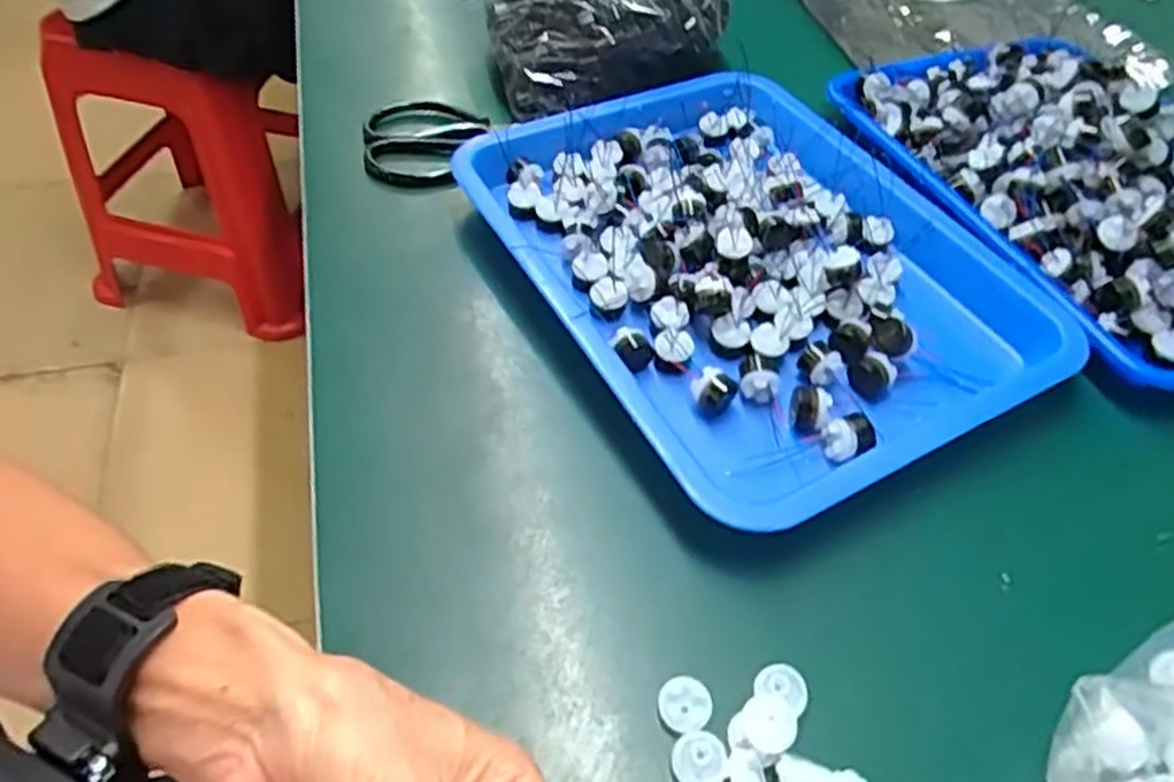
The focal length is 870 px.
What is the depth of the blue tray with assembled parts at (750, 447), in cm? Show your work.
Endpoints: (451, 160), (1088, 356)
Real size ≈ 40.1 cm
Apparent size = √((1088 − 451)² + (356 − 160)²) = 666 px
Distance = focal length × real size / apparent size = 870 × 40.1 / 666 = 52.4 cm
